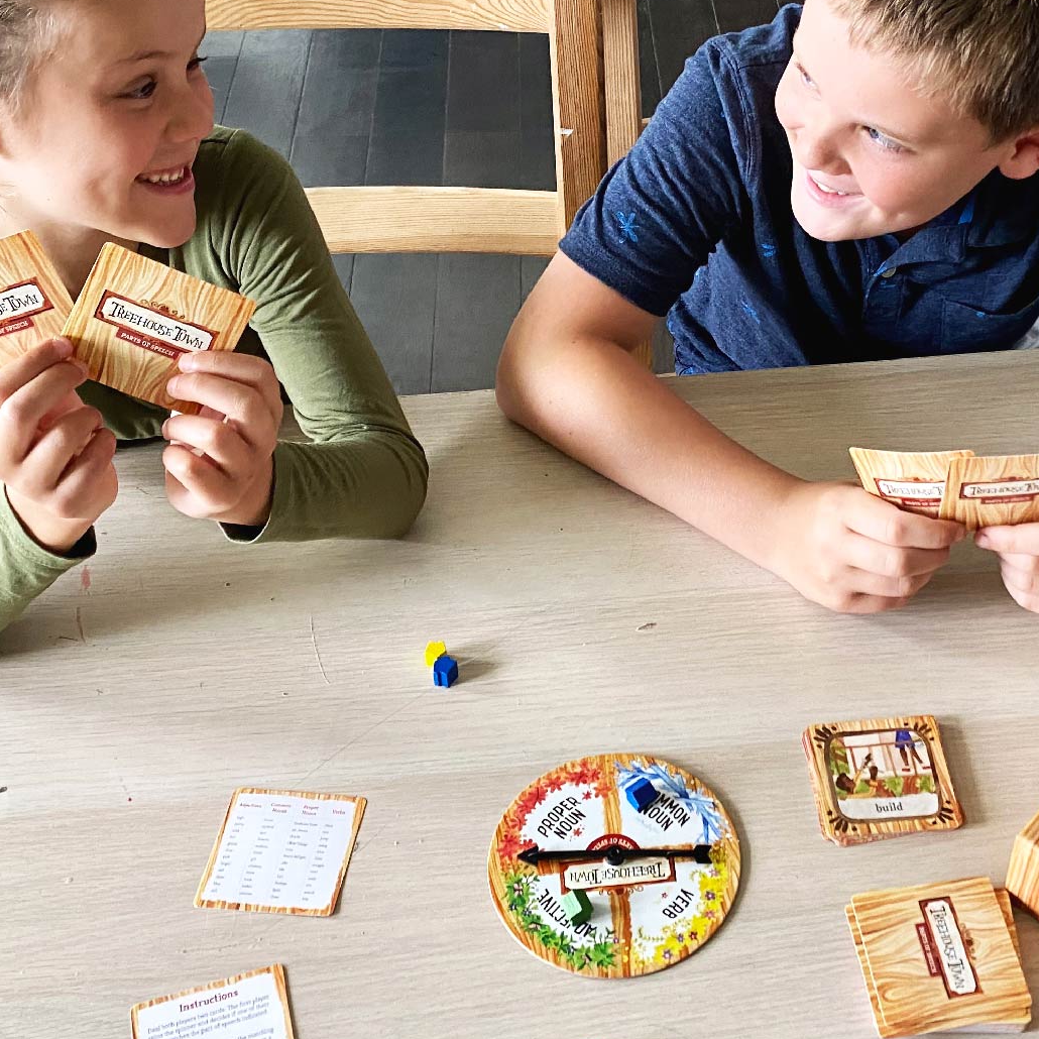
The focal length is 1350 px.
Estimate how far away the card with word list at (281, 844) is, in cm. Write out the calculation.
Edges: (196, 903), (365, 802)
Real size ≈ 11.7 cm
Size in the image = √((365 - 196)² + (903 - 802)²) = 197 px
Distance from the camera = focal length × real size / size in the image = 1350 × 11.7 / 197 = 80.2 cm
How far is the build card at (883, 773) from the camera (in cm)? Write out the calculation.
Edges: (813, 788), (948, 766)
Real size ≈ 8.4 cm
Size in the image = √((948 - 813)² + (788 - 766)²) = 137 px
Distance from the camera = focal length × real size / size in the image = 1350 × 8.4 / 137 = 82.8 cm
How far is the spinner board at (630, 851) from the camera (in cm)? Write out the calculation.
Edges: (488, 866), (741, 866)
Real size ≈ 14.8 cm
Size in the image = 741 - 488 = 253 px
Distance from the camera = focal length × real size / size in the image = 1350 × 14.8 / 253 = 79.0 cm
